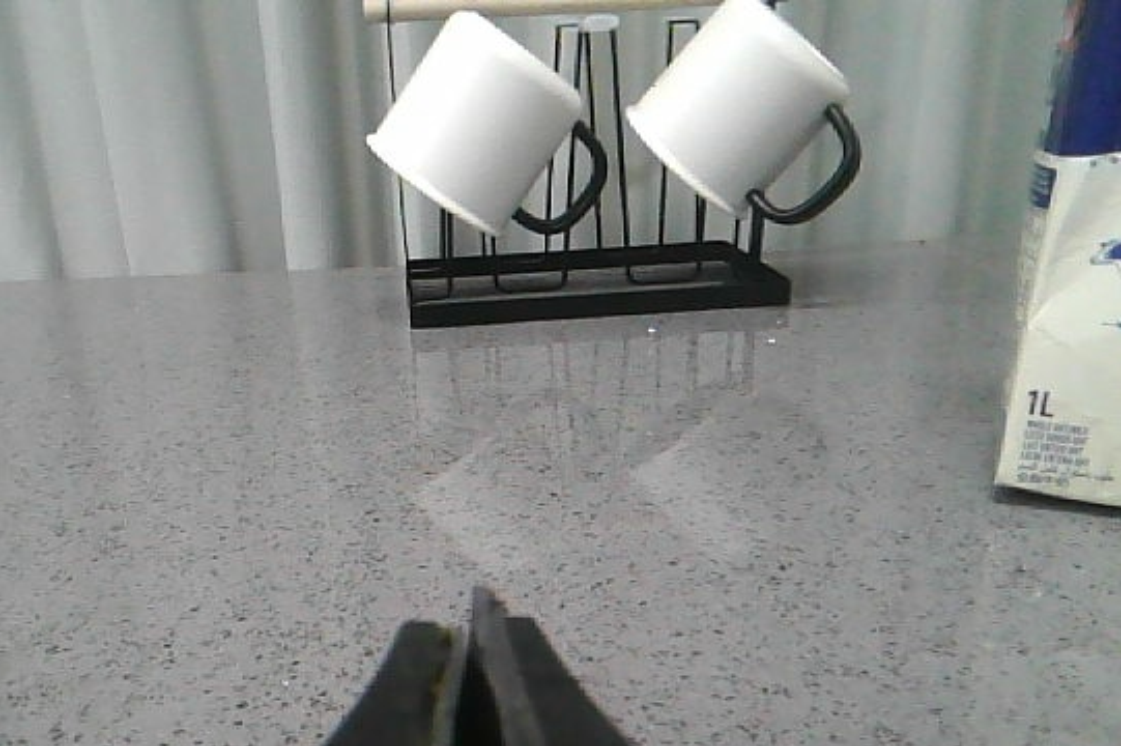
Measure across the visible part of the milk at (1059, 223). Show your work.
Real span ≈ 13.8 cm
Endpoints: (1059, 54), (1059, 498)
Apparent span = 498 − 54 = 444 px
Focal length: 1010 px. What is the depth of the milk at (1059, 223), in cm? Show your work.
Depth = focal length × real span / apparent span = 1010 × 13.8 / 444 = 31.4 cm
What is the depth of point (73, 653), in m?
0.292
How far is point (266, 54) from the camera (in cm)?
69.9
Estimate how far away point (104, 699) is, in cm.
27.1
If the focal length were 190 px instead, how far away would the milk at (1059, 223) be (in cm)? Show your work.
Depth = focal length × real span / apparent span = 190 × 13.8 / 444 = 5.9 cm
